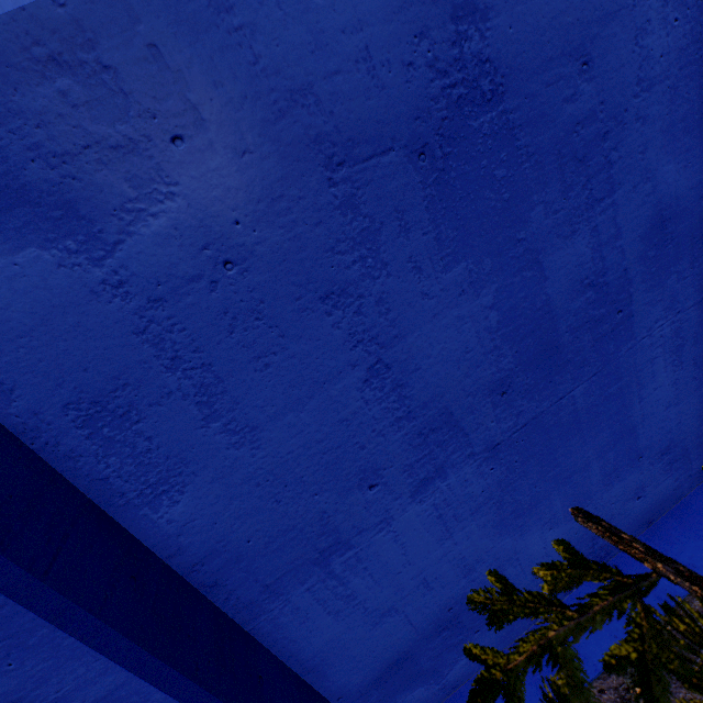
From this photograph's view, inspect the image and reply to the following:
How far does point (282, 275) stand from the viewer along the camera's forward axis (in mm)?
1614

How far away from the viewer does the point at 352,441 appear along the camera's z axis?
2002 millimetres

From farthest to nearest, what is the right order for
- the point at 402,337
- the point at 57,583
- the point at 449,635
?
the point at 449,635 → the point at 402,337 → the point at 57,583

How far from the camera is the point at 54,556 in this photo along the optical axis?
4.23 ft

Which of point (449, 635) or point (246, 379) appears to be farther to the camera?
point (449, 635)

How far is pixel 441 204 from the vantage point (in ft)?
5.83

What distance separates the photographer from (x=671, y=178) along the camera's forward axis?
7.41 ft

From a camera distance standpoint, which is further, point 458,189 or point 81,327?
point 458,189

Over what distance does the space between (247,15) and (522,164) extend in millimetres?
1433

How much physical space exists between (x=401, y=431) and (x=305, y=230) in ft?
4.11

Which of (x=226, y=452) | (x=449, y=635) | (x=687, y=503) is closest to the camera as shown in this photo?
(x=226, y=452)

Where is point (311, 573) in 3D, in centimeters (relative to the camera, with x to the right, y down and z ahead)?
(-25, 138, 218)

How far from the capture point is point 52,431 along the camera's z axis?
1.48 metres

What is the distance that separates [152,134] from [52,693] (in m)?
2.07

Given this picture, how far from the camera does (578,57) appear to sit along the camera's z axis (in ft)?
5.92

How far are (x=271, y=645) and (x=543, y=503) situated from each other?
7.22 ft

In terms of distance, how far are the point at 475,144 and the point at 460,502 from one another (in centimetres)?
221

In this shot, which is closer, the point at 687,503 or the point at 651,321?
the point at 651,321

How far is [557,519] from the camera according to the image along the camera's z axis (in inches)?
115

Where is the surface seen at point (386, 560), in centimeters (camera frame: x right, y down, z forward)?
(23, 141, 237)

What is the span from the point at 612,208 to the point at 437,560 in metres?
2.62

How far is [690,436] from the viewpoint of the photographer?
10.7 ft

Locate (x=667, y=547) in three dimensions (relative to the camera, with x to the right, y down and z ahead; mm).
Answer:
(2962, 1839, 3297)
